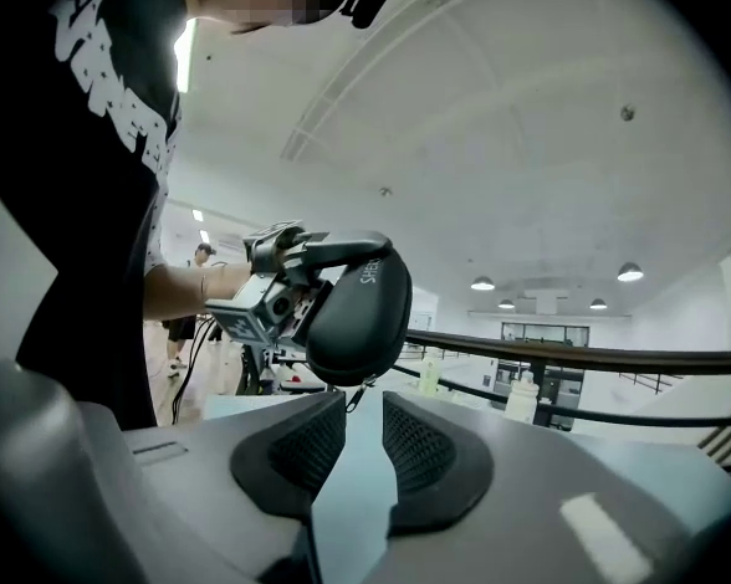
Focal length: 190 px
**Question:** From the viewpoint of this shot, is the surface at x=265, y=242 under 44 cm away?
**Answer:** yes

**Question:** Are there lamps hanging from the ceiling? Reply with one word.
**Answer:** Yes

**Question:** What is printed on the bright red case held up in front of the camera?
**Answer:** The case is black, not red, and the part of its pale lettering that can be seen starts with "SHE".

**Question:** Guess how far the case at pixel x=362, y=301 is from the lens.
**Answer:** 14 cm

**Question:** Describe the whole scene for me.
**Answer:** A wide-angle view from a gripper shows its two black, textured fingers at the bottom, above a light blue surface. Beyond them, a person in black and white clothing holds out a metal gripper device with a dark zip-up case in it. The background is a large white room with a curved-looking ceiling, a dark railing, some bottles and another person in the distance.

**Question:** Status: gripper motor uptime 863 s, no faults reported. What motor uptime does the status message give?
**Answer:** 863 s

